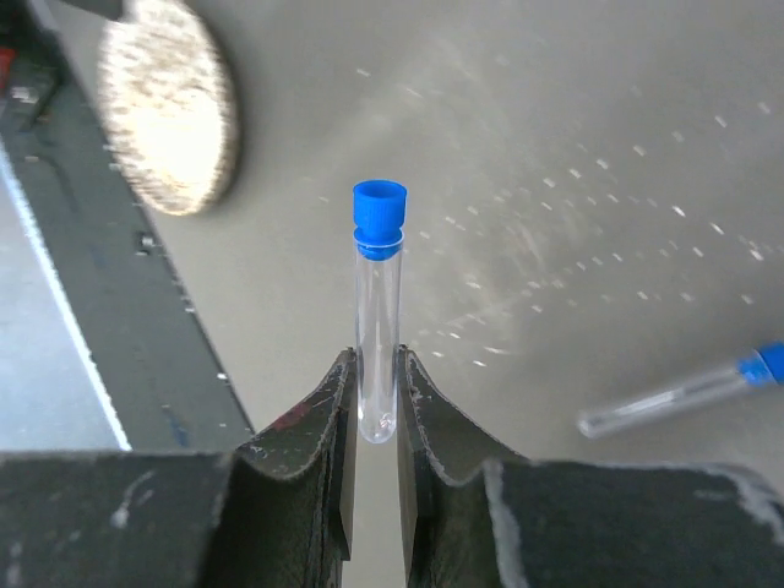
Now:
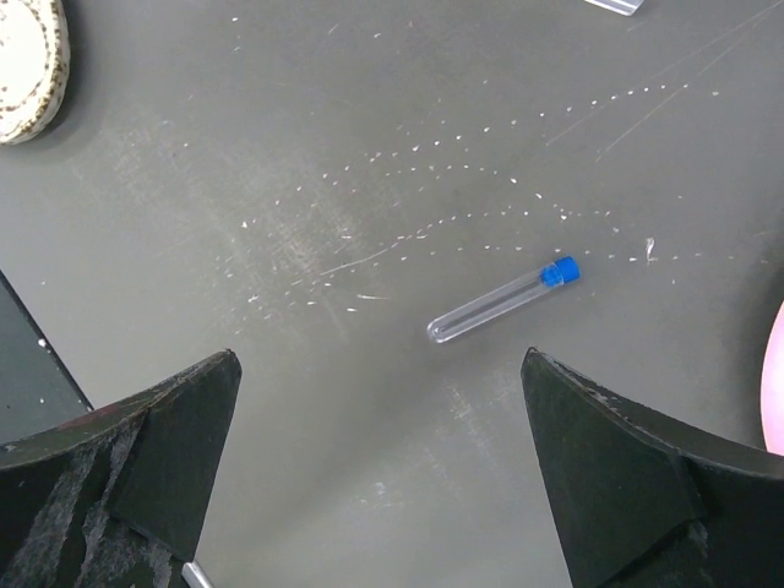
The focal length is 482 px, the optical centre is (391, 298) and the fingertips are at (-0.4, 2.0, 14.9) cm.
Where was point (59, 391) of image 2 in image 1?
[234, 419]
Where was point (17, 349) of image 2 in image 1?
[206, 381]
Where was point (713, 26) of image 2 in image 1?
out of view
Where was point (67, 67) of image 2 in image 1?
[234, 144]
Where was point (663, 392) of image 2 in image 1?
out of view
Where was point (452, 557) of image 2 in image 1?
out of view
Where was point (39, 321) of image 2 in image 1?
[220, 358]
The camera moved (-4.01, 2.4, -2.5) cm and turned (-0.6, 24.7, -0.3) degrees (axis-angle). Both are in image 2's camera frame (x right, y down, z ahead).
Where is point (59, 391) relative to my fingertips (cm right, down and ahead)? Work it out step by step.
Same point in image 1: (234, 419)
Lens distortion: small
With the camera's turn undone = (234, 419) rotated by (0.6, -24.7, 0.3) degrees = (-54, 447)
Shift in x = -54 - 59 = -113 px
Pixels from centre = -54 - 391 = -445 px
Depth = (focal length · move right - pixels from centre · move ahead) / shift = (482 · (-4.01) - (-445) · (-2.5)) / (-113) = (-1932.82 - 1112.5) / (-113) = -3045.32 / (-113) = 26.9 cm
Right of the camera ≈ -18.8 cm
Down from the camera ≈ 5.3 cm
From the fingertips = (right, down, depth) - fingertips = (-18.8, 5.3, 26.9) - (-0.4, 2.0, 14.9) = (-18.4, 3.3, 12.0) cm
If I closed now, would that point be between the fingertips? no
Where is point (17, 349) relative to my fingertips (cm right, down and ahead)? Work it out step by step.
Same point in image 1: (206, 381)
Lens distortion: small
With the camera's turn undone = (206, 381) rotated by (0.6, -24.7, 0.3) degrees = (-103, 401)
Shift in x = -103 - 17 = -120 px
Pixels from centre = -103 - 391 = -494 px
Depth = (focal length · move right - pixels from centre · move ahead) / shift = (482 · (-4.01) - (-494) · (-2.5)) / (-120) = (-1932.82 - 1235) / (-120) = -3167.82 / (-120) = 26.4 cm
Right of the camera ≈ -20.8 cm
Down from the camera ≈ 2.9 cm
From the fingertips = (right, down, depth) - fingertips = (-20.8, 2.9, 26.4) - (-0.4, 2.0, 14.9) = (-20.4, 0.9, 11.5) cm
If I closed now, would that point be between the fingertips? no
